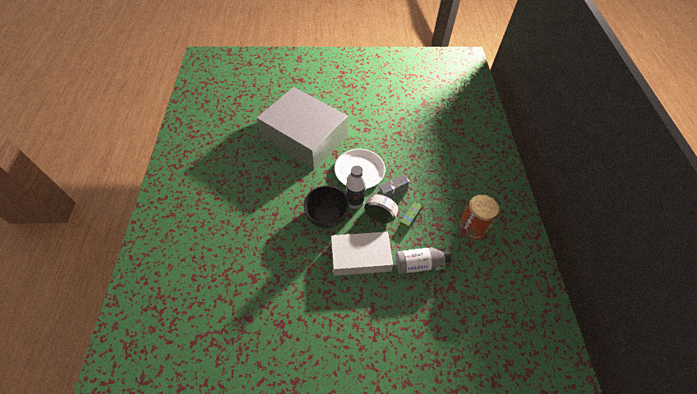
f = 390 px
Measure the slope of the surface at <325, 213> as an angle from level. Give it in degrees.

0°

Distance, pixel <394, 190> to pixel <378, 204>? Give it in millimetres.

98 mm

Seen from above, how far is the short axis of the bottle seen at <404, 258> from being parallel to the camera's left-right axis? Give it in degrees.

80°

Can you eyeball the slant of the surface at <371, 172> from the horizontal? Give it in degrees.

0°

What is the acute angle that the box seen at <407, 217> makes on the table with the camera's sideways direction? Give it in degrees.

56°

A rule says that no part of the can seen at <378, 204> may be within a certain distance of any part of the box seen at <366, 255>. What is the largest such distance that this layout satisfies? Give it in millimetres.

37 mm

